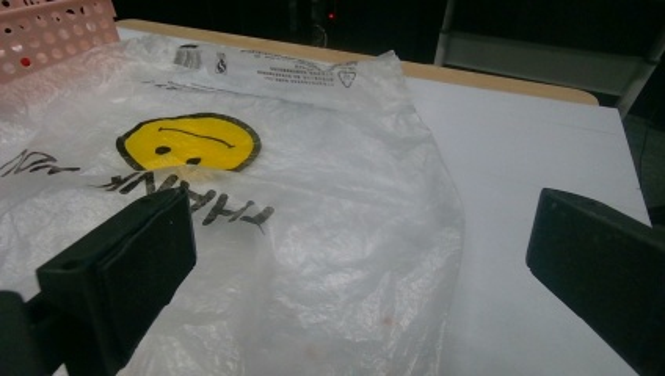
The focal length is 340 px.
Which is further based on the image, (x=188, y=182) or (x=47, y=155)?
(x=47, y=155)

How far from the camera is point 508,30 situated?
1387mm

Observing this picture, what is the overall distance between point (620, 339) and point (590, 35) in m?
1.64

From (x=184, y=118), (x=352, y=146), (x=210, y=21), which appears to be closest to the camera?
(x=352, y=146)

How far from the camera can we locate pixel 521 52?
1.41m

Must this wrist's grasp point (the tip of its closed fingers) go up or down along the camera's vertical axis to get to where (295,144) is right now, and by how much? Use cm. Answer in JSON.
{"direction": "up", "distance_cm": 4.1}

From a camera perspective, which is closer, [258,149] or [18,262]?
[18,262]

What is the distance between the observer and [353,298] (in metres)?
0.17

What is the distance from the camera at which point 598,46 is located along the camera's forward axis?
50.61 inches

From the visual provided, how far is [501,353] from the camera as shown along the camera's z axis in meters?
0.15

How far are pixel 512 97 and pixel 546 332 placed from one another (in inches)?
10.02

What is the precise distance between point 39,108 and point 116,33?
0.416 ft

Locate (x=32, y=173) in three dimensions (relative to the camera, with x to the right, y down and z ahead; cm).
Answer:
(-22.6, -1.1, 25.5)

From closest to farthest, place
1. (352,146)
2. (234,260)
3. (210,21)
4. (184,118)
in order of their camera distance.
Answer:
(234,260), (352,146), (184,118), (210,21)

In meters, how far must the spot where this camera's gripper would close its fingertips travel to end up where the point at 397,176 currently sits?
0.13

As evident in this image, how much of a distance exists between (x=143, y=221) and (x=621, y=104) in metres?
1.75

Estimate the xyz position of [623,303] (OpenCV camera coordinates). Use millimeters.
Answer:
(57, 23, 66)

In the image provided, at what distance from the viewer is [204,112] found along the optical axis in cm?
31.5

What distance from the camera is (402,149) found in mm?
263

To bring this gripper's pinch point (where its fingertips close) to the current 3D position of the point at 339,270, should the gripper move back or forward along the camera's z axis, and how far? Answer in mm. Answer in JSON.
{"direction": "forward", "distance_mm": 70}

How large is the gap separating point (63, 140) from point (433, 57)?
62.17 inches

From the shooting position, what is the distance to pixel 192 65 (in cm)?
38.0

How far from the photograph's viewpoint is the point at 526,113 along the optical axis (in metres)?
0.32

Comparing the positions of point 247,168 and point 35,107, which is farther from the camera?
point 35,107

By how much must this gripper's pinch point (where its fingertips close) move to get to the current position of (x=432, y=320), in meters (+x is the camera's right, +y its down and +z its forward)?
(0.038, 0.055, 0.046)

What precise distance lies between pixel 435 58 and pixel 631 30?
69.1cm

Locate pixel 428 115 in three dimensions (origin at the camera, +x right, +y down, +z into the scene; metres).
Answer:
(0.088, -0.066, 0.310)
